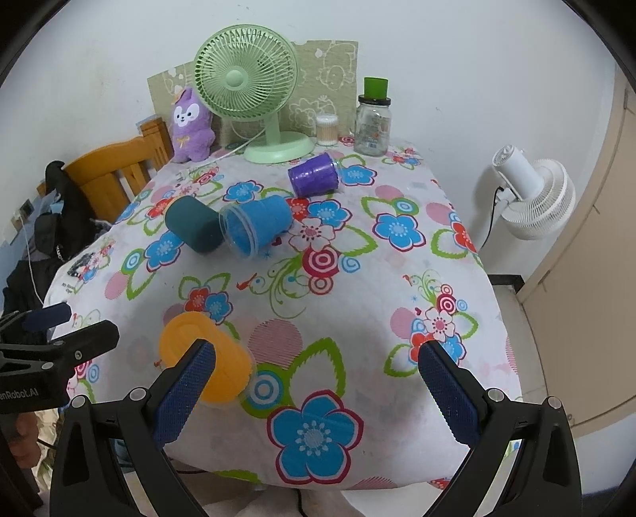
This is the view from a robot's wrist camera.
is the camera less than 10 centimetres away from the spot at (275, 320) no
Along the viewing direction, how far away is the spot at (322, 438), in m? Approximately 0.184 metres.
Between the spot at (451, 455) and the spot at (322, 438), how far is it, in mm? Straight line: 129 millimetres.
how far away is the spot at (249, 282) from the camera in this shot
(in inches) That's 11.8 inches.
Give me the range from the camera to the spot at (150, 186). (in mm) Approximately 503 millimetres.
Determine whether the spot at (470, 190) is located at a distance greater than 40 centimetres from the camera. yes
